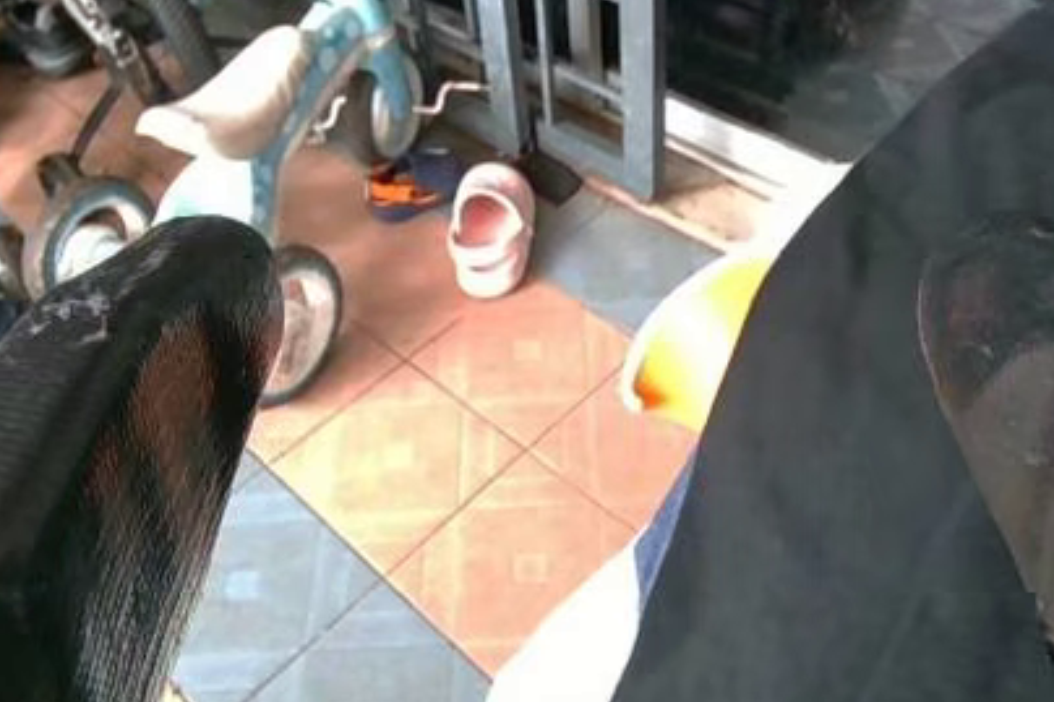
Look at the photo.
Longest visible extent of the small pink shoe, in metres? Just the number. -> 0.147
